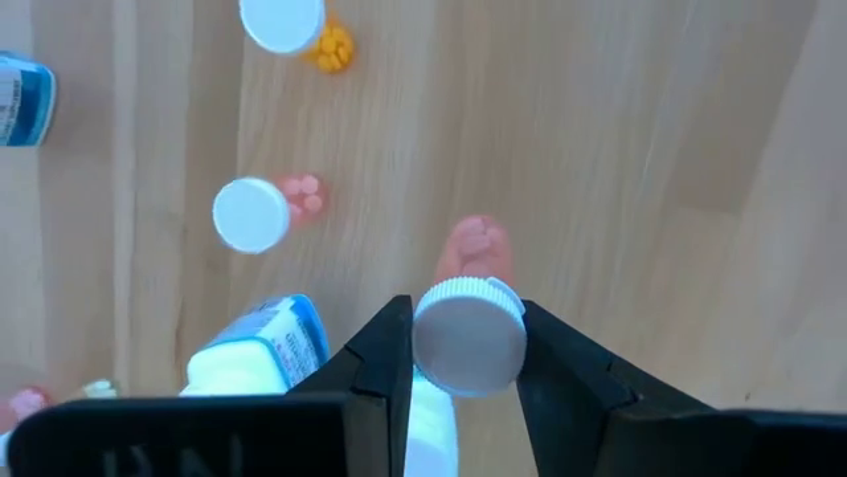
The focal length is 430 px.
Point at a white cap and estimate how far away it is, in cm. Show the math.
Pixel: (469, 331)
Edge pixels: (469, 277), (469, 396)
Apparent size = 396 - 277 = 119 px
True size ≈ 2.7 cm
Distance from the camera = focal length · true size / apparent size = 430 · 2.7 / 119 = 9.8 cm
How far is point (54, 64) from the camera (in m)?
0.250
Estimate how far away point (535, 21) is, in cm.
19.2
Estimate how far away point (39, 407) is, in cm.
30.2
